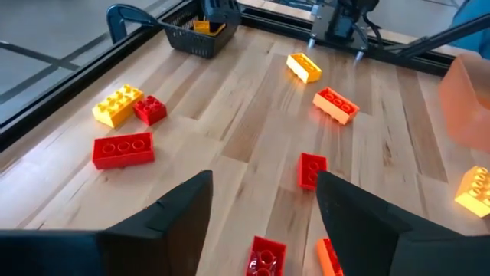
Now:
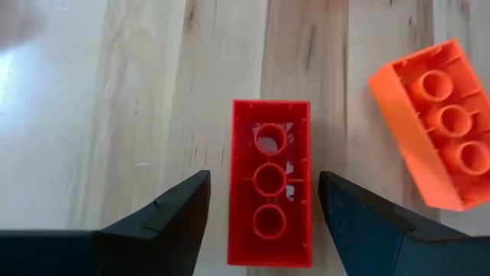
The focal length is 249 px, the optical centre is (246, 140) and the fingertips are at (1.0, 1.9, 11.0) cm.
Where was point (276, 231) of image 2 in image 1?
out of view
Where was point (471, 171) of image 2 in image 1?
out of view
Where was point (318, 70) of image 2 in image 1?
[294, 233]
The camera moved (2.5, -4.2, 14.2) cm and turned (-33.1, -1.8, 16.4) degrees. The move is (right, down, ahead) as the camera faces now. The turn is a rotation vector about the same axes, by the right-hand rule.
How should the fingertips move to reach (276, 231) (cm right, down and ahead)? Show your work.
In image 1: out of view, so can't triangulate
Estimated depth ≈ 9.9 cm
Right of the camera = (x − centre x) × depth / focal length = (276 − 246) × 9.9 / 249 = 1.2 cm
Down from the camera = (y − centre y) × depth / focal length = (231 − 140) × 9.9 / 249 = 3.6 cm
Offset = (right, down, depth) − fingertips = (1.2, 3.6, 9.9) − (1.0, 1.9, 11.0) = (0.2, 1.7, -1.1) cm
If I closed now, would that point be between the fingertips? maybe
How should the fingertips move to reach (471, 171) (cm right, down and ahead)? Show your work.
In image 1: out of view, so can't triangulate
Estimated depth ≈ 9.5 cm
Right of the camera = (x − centre x) × depth / focal length = (471 − 246) × 9.5 / 249 = 8.6 cm
Down from the camera = (y − centre y) × depth / focal length = (171 − 140) × 9.5 / 249 = 1.2 cm
Offset = (right, down, depth) − fingertips = (8.6, 1.2, 9.5) − (1.0, 1.9, 11.0) = (7.6, -0.7, -1.5) cm
If I closed now, would that point be between the fingertips? no
